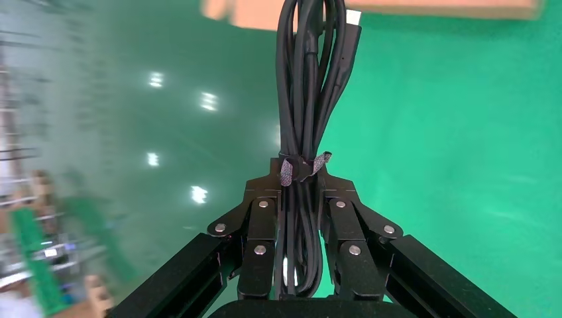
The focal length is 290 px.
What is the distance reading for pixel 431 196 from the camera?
0.344m

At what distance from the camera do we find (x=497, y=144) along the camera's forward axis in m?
0.294

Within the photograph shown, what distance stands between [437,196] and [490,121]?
99mm

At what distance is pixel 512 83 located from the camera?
276mm

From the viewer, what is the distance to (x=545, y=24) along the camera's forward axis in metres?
0.255

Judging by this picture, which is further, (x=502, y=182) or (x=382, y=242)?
(x=502, y=182)

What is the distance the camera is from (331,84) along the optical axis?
0.133 m

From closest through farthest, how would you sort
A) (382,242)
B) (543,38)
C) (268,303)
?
1. (268,303)
2. (382,242)
3. (543,38)

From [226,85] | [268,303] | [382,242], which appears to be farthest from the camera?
[226,85]

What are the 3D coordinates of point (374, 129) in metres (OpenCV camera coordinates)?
(0.120, -0.043, 0.371)

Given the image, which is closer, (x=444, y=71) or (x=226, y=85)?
(x=444, y=71)

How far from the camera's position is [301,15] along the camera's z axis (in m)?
0.126

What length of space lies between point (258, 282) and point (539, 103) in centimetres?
32.2

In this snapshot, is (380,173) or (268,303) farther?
(380,173)

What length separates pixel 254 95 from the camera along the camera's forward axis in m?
0.461

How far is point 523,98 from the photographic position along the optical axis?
10.77 inches

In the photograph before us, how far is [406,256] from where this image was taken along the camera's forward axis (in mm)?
94

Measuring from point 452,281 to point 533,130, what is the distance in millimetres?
278

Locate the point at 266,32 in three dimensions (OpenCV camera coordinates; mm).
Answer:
(-22, -190, 419)

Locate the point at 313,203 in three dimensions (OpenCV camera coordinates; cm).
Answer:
(1.7, 2.1, 15.0)

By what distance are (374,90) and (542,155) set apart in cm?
18.0

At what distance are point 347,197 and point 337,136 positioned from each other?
28.5 cm

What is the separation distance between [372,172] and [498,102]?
0.156 m
